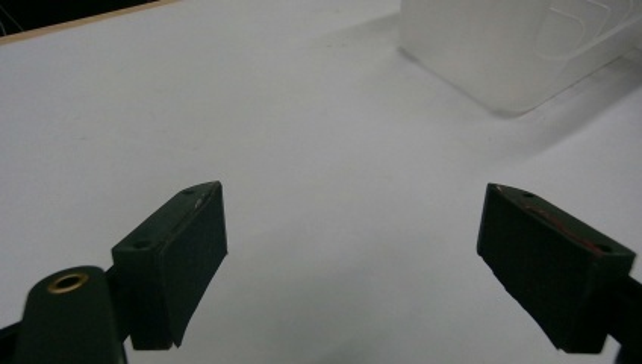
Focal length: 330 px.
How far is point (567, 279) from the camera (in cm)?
7.0
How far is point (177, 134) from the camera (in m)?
0.231
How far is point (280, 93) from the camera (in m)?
0.259
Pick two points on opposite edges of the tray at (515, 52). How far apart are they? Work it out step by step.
Physical size ≈ 16.3 cm
Edge pixels: (412, 57), (617, 57)
Size in pixels = 617 - 412 = 205 px
